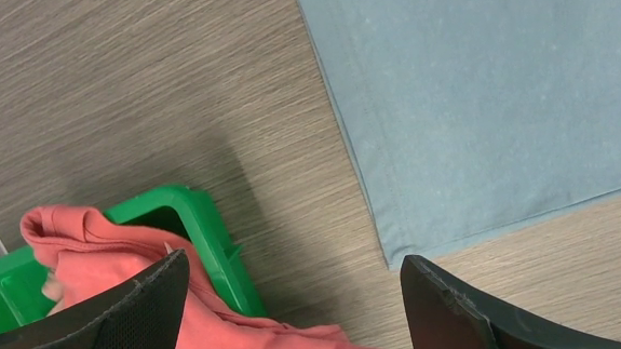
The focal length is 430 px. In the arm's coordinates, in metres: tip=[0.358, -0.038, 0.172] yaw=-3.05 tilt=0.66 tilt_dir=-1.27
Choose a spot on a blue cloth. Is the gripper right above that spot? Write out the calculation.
Blue cloth: at (487, 68)
Going straight down, the gripper lands at: (335, 181)
Gap right in the image ≈ 0.096 m
Gap up in the image ≈ 0.076 m
Image right, in the arm's axes = (cos(yaw), sin(yaw)) = (cos(-3.05), sin(-3.05)) = (-0.996, -0.091)
Image up, in the arm's axes = (-sin(yaw), cos(yaw)) = (0.091, -0.996)
Move = gap right · image right + gap up · image up = 0.096 · (-0.996, -0.091) + 0.076 · (0.091, -0.996) = (-0.089, -0.084) m
New position = tip + move = (0.358, -0.038) + (-0.089, -0.084) = (0.269, -0.122) m
Length of the move = √((-0.089)² + (-0.084)²) = 0.122 m
Lined up (within 0.02 m)? 0.122 ≥ 0.02, so no
